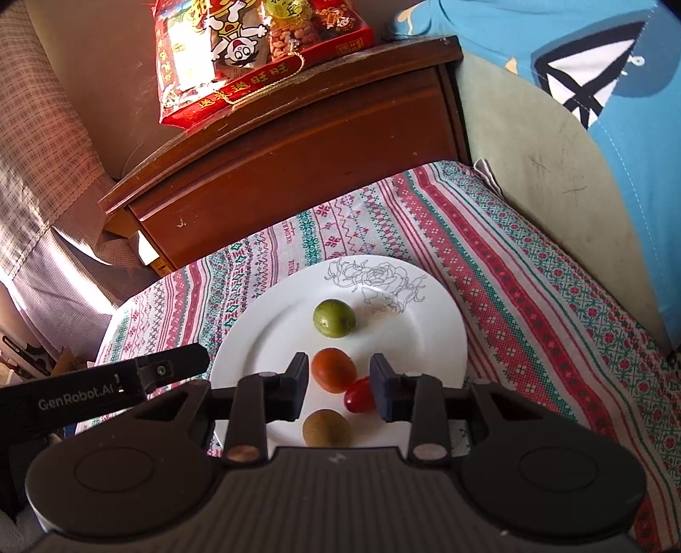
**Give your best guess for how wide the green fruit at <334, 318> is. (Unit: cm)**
About 3.3 centimeters across.

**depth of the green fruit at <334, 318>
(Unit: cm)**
Depth: 23.8 centimeters.

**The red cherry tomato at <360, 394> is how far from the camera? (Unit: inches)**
Approximately 7.4 inches.

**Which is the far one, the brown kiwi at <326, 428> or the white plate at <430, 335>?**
The white plate, it's more distant.

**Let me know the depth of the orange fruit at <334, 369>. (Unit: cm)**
Close to 20.2 centimeters.

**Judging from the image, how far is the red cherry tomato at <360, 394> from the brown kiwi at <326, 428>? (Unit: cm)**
They're about 3.0 centimeters apart.

